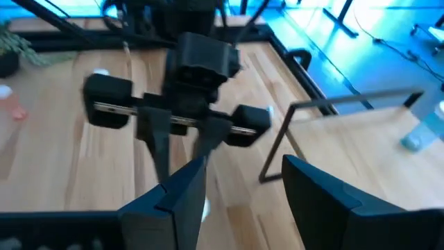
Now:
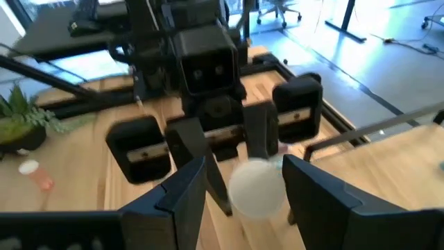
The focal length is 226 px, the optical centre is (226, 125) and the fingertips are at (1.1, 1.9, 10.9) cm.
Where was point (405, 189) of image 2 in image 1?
[369, 157]
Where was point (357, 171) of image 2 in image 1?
[331, 136]
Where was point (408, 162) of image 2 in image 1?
[377, 136]
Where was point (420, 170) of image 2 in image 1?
[384, 143]
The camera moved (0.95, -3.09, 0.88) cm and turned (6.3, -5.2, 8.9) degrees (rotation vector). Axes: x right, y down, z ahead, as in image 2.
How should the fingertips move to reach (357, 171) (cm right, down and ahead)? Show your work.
Match in image 1: (331, 136)
Lens distortion: small
Corrected for the turn = (331, 136) rotated by (-6.3, 5.2, -8.9) degrees = (360, 143)
Parallax in y = 143 - 171 = -28 px
Pixels from centre = 143 - 125 = 18 px
Depth = (focal length * move down - pixels from centre * move ahead) / parallax = (226 * (-3.09) - 18 * 0.88) / (-28) = (-698.34 - 15.84) / (-28) = -714.18 / (-28) = 25.5 cm
Right of the camera = (x - centre x) * depth / focal length = (357 - 226) * 25.5 / 226 = 14.8 cm
Down from the camera = (y - centre y) * depth / focal length = (171 - 125) * 25.5 / 226 = 5.2 cm
From the fingertips = (right, down, depth) - fingertips = (14.8, 5.2, 25.5) - (1.1, 1.9, 10.9) = (13.7, 3.3, 14.6) cm
Between the fingers? no
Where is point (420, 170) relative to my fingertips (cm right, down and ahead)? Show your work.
Match in image 1: (384, 143)
Lens distortion: small
Corrected for the turn = (384, 143) rotated by (-6.3, 5.2, -8.9) degrees = (421, 142)
Parallax in y = 142 - 170 = -28 px
Pixels from centre = 142 - 125 = 17 px
Depth = (focal length * move down - pixels from centre * move ahead) / parallax = (226 * (-3.09) - 17 * 0.88) / (-28) = (-698.34 - 14.96) / (-28) = -713.3 / (-28) = 25.5 cm
Right of the camera ≈ 22.1 cm
Down from the camera ≈ 5.2 cm
From the fingertips = (right, down, depth) - fingertips = (22.1, 5.2, 25.5) - (1.1, 1.9, 10.9) = (21.0, 3.3, 14.6) cm
Between the fingers? no
